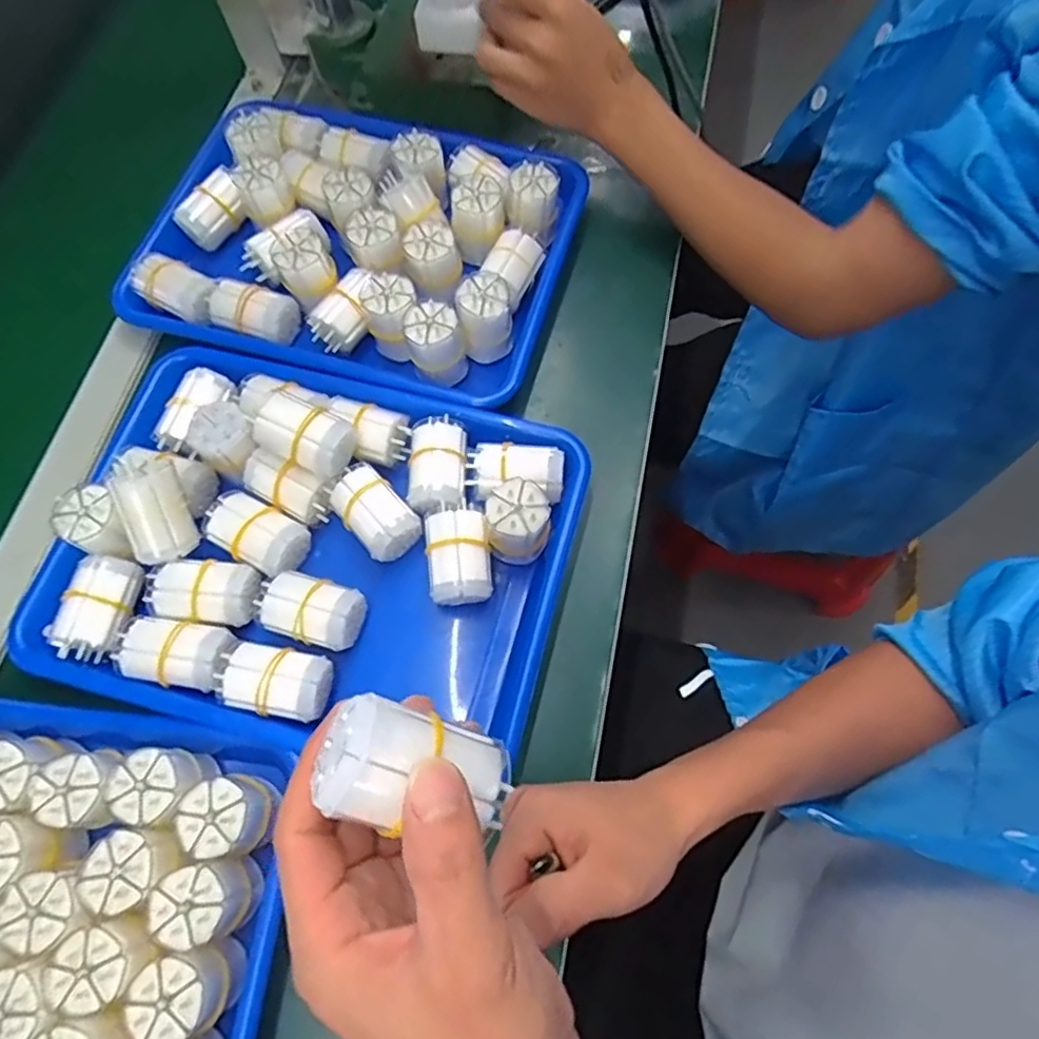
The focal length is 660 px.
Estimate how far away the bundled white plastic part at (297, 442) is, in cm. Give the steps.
Opposite edges: (259, 409), (352, 458)
Physical size ≈ 6.9 cm
Apparent size = √((352 - 259)² + (458 - 409)²) = 105 px
Depth = focal length × physical size / apparent size = 660 × 6.9 / 105 = 43.4 cm
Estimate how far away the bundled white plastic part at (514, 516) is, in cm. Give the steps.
Opposite edges: (518, 478), (518, 565)
Physical size ≈ 5.6 cm
Apparent size = 565 - 478 = 87 px
Depth = focal length × physical size / apparent size = 660 × 5.6 / 87 = 42.5 cm
